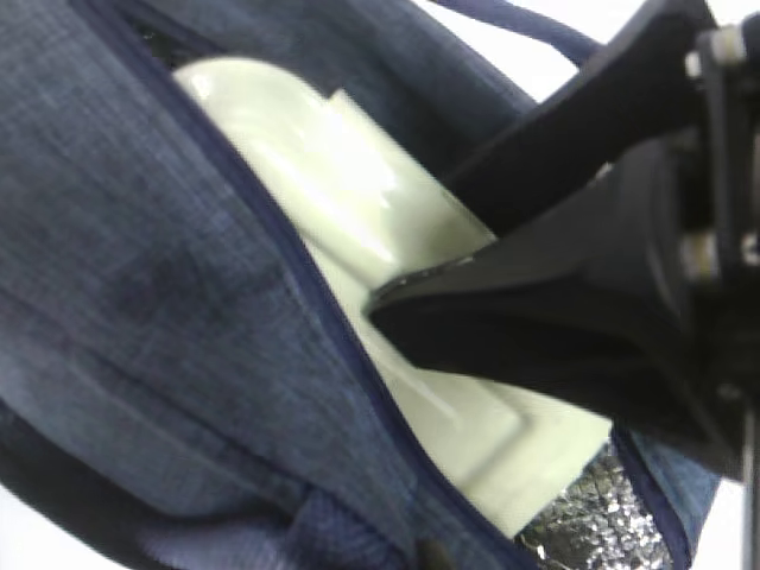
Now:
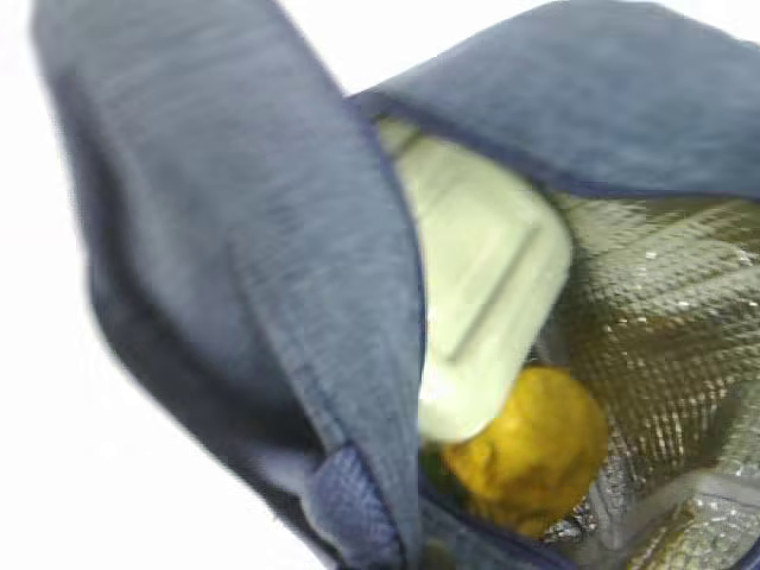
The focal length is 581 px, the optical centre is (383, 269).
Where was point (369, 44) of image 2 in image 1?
out of view
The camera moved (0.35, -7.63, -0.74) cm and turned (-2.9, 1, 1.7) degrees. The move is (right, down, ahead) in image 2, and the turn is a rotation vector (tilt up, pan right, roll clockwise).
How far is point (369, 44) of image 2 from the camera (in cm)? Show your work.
Same point in image 1: out of view, so can't triangulate
Depth: about 36.0 cm
